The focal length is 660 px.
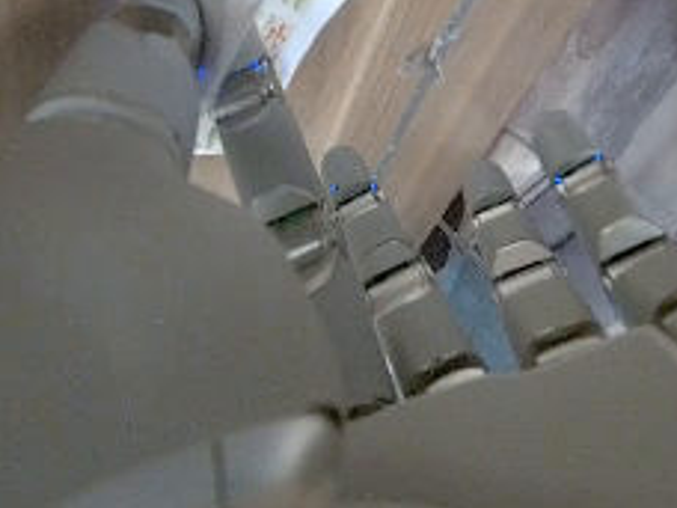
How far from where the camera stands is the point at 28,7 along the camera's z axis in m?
0.121

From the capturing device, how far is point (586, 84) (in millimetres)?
569

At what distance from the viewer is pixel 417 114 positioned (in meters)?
0.368

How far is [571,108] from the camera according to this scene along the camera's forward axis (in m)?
0.587

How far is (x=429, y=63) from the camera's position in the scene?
1.071ft

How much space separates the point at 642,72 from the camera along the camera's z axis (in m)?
0.537

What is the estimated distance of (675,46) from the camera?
50.9cm

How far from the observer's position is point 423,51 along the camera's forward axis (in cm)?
30.8
